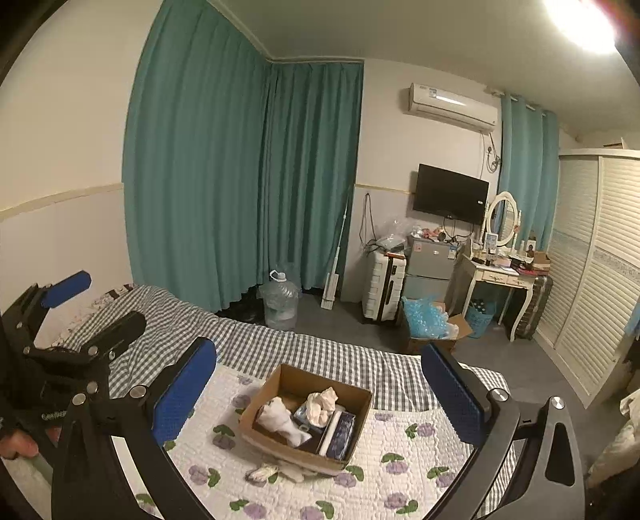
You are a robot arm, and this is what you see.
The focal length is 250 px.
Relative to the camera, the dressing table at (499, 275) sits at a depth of 171 cm.
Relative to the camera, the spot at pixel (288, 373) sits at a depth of 53 cm.
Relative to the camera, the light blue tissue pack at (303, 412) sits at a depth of 46 cm.
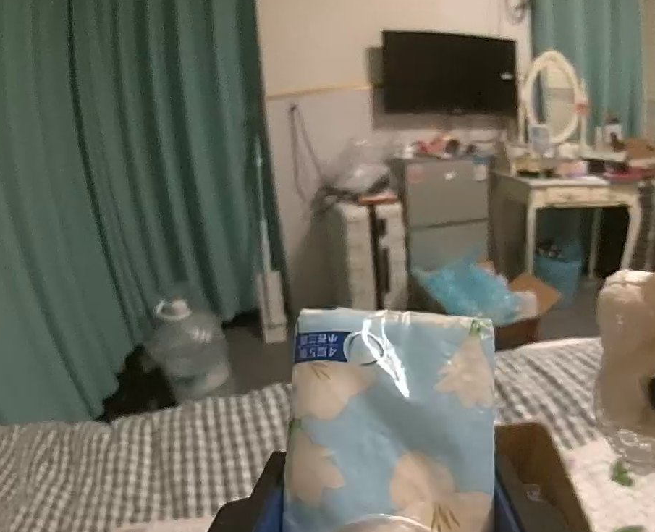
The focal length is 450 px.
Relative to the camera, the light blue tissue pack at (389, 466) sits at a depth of 8 cm.
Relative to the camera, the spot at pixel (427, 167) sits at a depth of 185 cm.
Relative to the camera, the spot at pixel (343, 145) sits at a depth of 213 cm.
